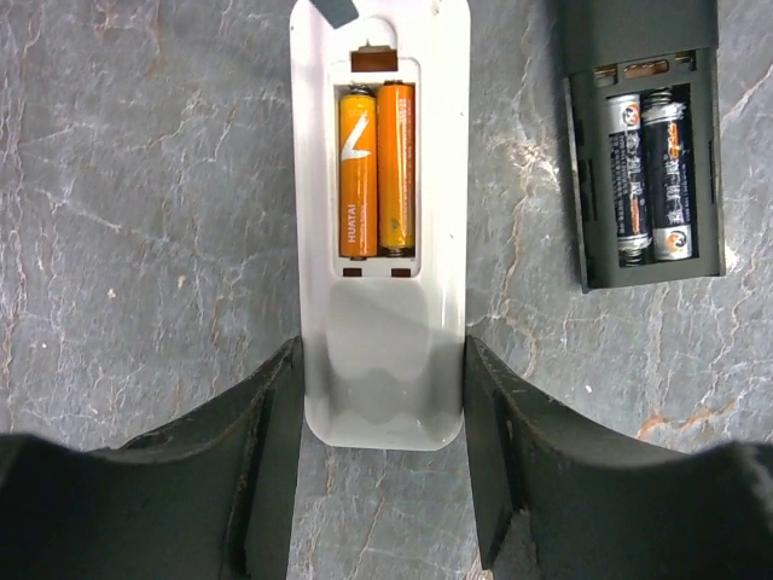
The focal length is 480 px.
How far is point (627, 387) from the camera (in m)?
0.15
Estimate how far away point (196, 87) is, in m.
0.15
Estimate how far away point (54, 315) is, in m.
0.17
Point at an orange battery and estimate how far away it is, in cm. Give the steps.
Position in the image: (358, 235)
Edges: (358, 86), (358, 257)
Apparent span = 257 - 86 = 171 px
True span ≈ 4.5 cm
Distance = focal length · true span / apparent span = 480 · 4.5 / 171 = 12.6 cm
